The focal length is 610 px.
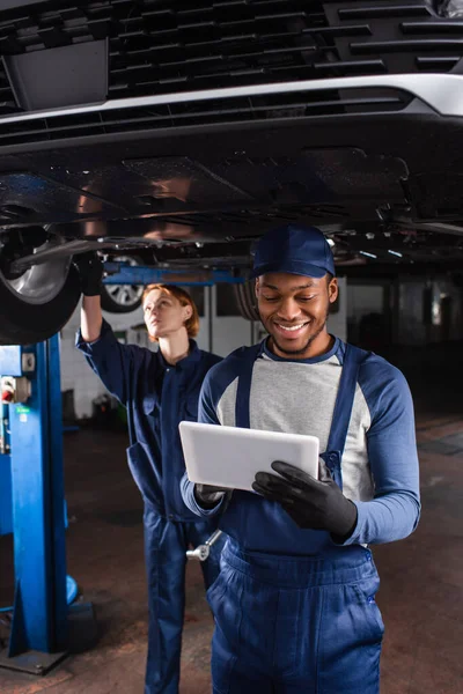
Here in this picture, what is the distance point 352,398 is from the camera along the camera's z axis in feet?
4.26

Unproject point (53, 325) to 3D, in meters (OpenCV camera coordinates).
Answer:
(-0.63, -0.08, 2.17)

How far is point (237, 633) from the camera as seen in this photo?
4.40ft

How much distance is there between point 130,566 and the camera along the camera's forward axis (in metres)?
3.44

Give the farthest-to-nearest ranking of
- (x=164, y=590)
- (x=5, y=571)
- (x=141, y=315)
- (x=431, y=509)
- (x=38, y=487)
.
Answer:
(x=141, y=315)
(x=431, y=509)
(x=5, y=571)
(x=38, y=487)
(x=164, y=590)

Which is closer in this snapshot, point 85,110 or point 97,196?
point 85,110

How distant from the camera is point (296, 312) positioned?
1348mm

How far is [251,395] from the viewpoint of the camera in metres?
1.40

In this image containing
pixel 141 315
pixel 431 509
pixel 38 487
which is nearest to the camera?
pixel 38 487

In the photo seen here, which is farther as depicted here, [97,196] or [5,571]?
[5,571]

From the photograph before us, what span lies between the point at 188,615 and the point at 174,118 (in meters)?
2.54

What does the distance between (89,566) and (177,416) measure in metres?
1.73

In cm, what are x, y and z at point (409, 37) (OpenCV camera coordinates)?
(25, -44, 87)

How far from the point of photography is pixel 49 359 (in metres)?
2.59

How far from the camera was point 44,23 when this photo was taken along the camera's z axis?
1007 mm

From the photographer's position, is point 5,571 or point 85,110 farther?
point 5,571

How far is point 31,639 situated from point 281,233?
2.12m

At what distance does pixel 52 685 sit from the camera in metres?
2.33

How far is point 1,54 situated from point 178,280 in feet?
9.03

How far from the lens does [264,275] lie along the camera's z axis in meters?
1.38

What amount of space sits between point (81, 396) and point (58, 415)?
513 cm

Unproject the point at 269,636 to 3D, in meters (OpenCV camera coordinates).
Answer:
(0.08, 0.61, 1.29)

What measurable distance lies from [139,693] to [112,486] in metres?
2.81
